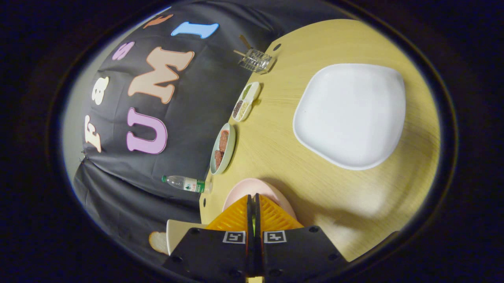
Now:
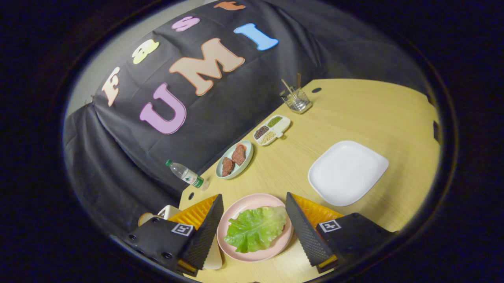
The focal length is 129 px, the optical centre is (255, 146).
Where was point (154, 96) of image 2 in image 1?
[129, 124]
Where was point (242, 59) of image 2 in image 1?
[192, 53]
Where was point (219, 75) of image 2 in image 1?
[176, 76]
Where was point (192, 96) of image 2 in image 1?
[161, 106]
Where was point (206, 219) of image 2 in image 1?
on the gripper
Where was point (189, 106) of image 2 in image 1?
[164, 117]
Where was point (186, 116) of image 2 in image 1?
[166, 128]
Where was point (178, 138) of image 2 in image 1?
[171, 151]
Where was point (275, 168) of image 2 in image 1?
[259, 139]
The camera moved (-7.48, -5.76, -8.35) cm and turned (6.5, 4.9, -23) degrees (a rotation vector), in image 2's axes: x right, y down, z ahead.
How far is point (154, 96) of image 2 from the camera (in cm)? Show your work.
Match in image 1: (129, 124)
Lens distortion: too large to triangulate
Estimated depth ≈ 54.5 cm
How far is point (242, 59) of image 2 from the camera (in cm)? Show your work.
Match in image 1: (192, 53)
Lens distortion: too large to triangulate
Estimated depth ≈ 60.6 cm
